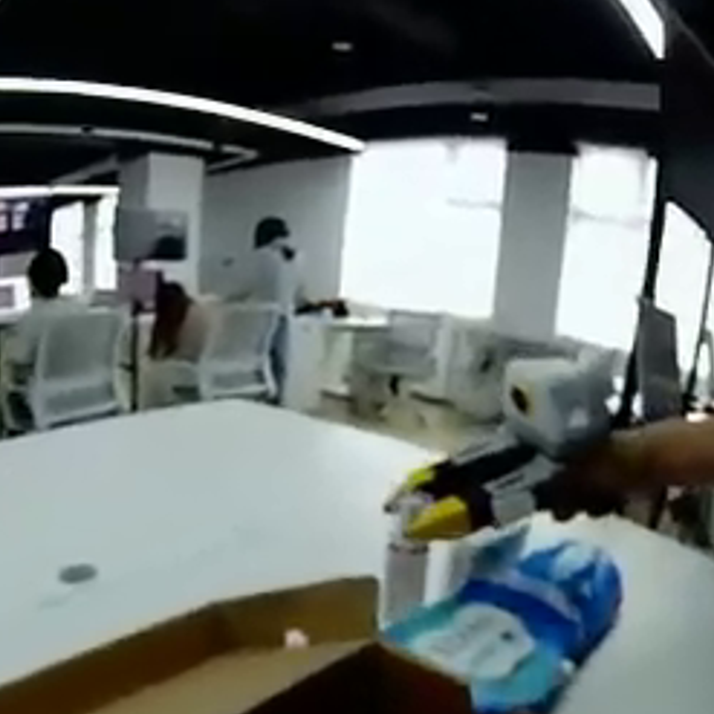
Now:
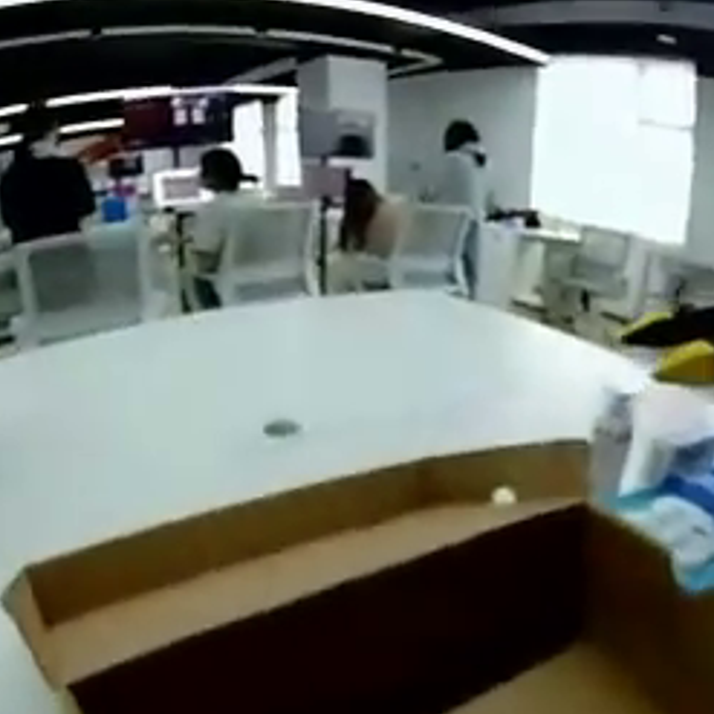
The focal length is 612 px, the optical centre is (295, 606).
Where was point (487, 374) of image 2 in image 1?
[285, 496]
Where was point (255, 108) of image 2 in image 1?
[76, 209]
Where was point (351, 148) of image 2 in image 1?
[165, 250]
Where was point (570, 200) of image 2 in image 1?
[379, 286]
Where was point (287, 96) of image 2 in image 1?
[108, 196]
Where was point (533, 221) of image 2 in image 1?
[341, 310]
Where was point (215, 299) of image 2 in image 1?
[28, 414]
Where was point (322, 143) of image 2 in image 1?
[137, 245]
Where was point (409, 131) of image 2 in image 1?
[222, 228]
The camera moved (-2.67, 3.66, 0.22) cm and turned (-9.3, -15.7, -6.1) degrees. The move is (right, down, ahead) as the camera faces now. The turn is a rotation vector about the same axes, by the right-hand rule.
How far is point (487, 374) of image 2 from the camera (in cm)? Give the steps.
Match in image 1: (285, 496)
Lens distortion: too large to triangulate
Estimated depth: about 75.1 cm
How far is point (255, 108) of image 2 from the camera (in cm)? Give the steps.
Match in image 1: (76, 209)
Lens distortion: too large to triangulate
Estimated depth: about 475.4 cm
